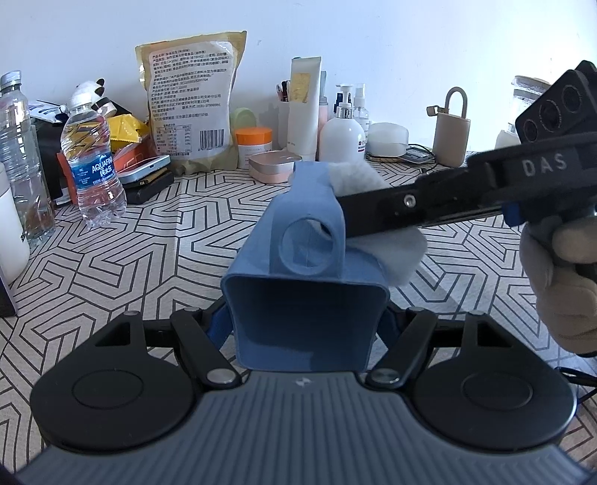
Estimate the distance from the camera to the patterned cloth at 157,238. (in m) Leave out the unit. 0.255
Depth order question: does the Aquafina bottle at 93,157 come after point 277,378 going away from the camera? yes
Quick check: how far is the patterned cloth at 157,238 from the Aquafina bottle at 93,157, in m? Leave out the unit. 0.122
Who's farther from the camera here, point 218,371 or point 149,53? point 149,53
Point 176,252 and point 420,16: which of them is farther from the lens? point 420,16
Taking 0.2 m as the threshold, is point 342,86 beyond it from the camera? yes
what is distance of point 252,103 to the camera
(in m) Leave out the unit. 0.494
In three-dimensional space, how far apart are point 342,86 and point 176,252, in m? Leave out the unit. 0.335
